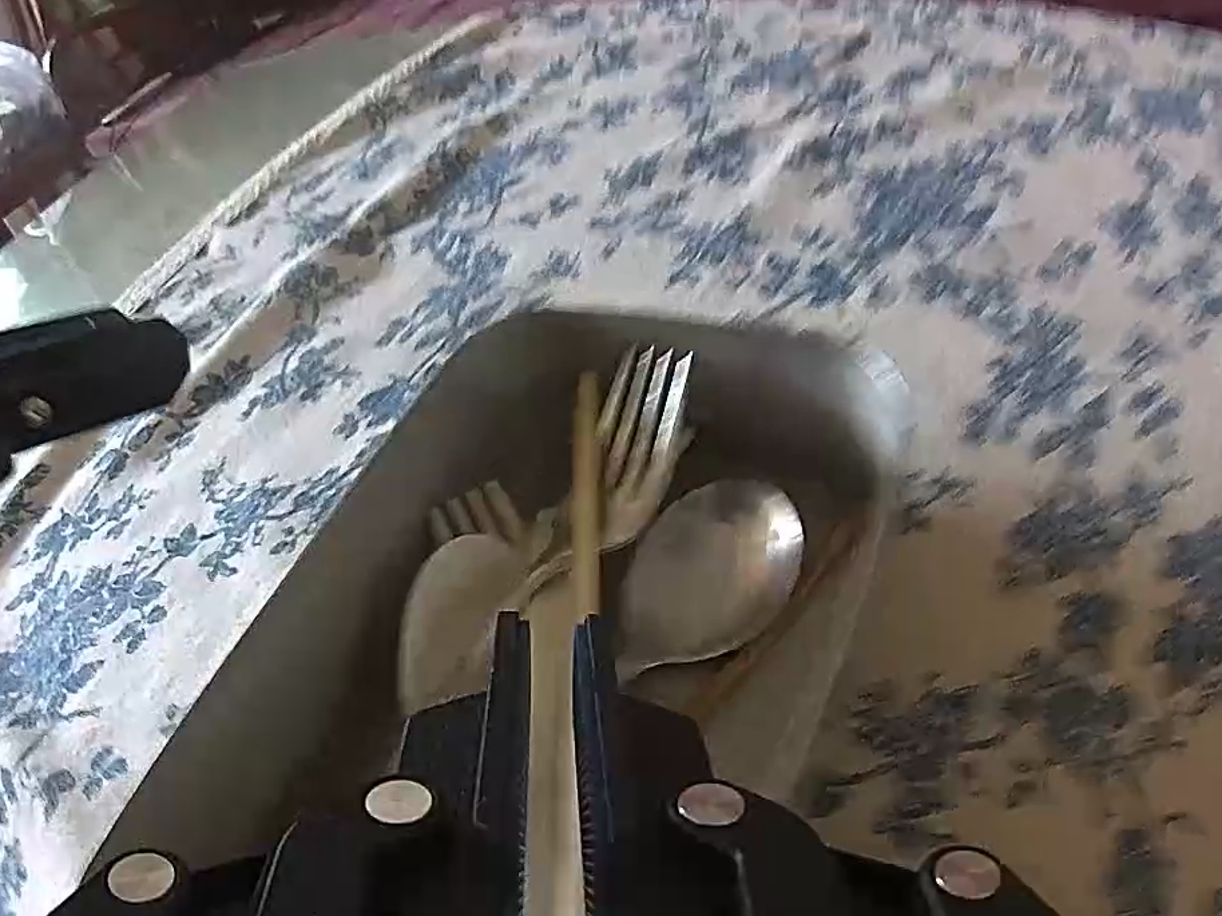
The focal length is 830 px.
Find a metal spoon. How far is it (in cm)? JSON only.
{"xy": [719, 562], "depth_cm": 19.5}
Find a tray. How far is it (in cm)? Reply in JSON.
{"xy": [338, 528], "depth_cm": 19.6}
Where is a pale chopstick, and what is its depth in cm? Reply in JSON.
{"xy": [582, 502], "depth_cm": 21.2}
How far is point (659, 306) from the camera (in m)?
0.306
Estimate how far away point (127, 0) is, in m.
1.463
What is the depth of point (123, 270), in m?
0.507
